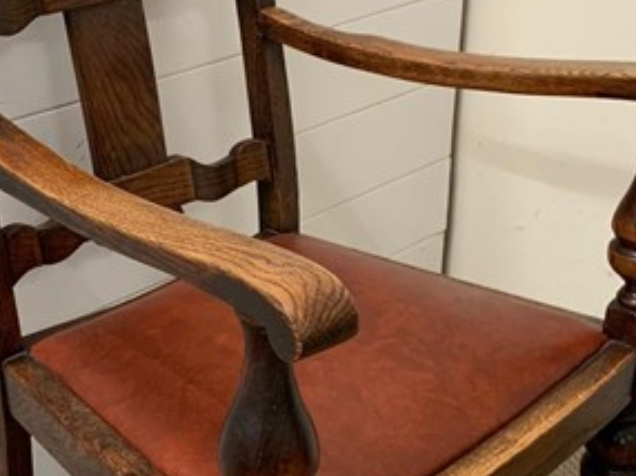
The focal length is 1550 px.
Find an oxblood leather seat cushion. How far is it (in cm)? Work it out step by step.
Location: (348, 390)
Opposite edges: (54, 372), (601, 345)
Size in pixels = √((601 − 54)² + (372 − 345)²) = 548 px
Physical size ≈ 53.5 cm
Depth = focal length × physical size ÷ size in pixels = 1550 × 53.5 ÷ 548 = 151.3 cm
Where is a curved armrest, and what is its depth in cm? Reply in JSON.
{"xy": [519, 74], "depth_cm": 158.5}
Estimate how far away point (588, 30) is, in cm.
211.6
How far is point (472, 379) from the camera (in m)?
1.511
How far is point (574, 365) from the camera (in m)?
1.565
